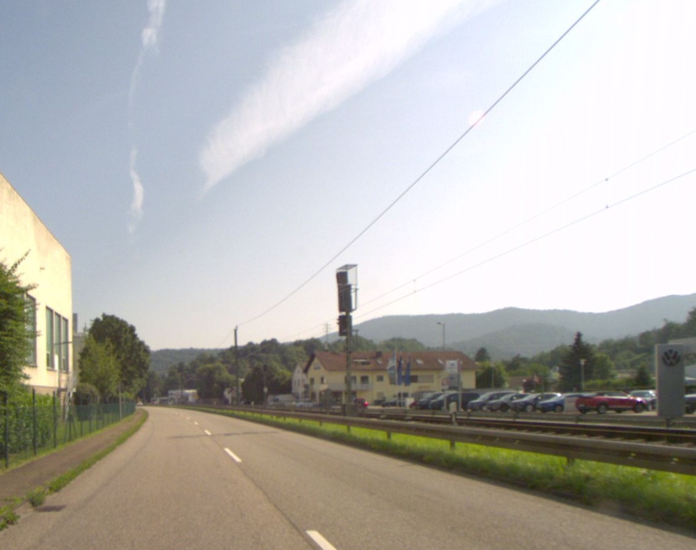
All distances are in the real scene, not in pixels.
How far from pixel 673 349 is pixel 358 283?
17385mm

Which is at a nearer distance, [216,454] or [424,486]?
[424,486]

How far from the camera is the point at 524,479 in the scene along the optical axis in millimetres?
10134

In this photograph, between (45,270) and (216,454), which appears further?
(45,270)

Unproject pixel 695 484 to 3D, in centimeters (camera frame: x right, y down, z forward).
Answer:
(373, 240, 765)

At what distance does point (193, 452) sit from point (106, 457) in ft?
8.71

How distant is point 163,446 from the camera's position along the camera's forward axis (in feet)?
64.4

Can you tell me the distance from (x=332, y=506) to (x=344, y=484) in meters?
2.14

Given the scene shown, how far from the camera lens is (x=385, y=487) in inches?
407

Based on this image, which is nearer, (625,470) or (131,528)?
(131,528)

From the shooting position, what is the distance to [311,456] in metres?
15.7

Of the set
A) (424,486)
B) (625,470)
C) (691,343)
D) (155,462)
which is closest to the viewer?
(625,470)

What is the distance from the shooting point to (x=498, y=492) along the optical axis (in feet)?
32.6

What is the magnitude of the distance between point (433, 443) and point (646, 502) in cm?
858

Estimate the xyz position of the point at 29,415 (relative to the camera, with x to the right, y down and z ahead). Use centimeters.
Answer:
(-873, 364, 1473)

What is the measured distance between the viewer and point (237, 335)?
223ft

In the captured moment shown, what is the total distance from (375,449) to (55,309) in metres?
27.5

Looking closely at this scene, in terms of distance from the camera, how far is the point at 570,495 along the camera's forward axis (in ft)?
29.0

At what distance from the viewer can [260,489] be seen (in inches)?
396

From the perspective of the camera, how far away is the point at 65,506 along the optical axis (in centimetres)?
828

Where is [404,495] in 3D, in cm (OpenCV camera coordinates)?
(87, 344, 956)

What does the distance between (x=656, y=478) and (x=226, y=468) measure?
8.25m

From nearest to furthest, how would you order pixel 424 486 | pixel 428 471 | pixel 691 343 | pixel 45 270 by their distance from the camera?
pixel 424 486, pixel 428 471, pixel 45 270, pixel 691 343
